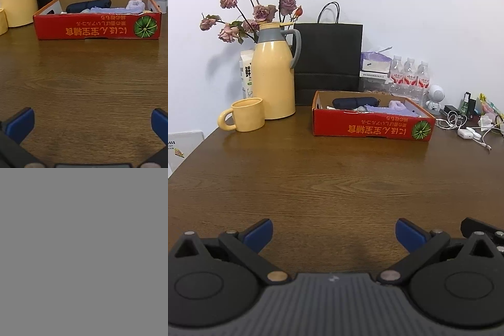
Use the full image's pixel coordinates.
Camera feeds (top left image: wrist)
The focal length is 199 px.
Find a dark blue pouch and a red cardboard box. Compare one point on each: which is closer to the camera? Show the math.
Dark blue pouch: pixel (88, 4), depth ≈ 58.2 cm
Red cardboard box: pixel (98, 29), depth ≈ 48.2 cm
Comparison: 48.2 < 58.2
Closer: red cardboard box
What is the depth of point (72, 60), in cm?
41.7
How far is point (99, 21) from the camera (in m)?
0.471
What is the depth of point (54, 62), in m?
0.415
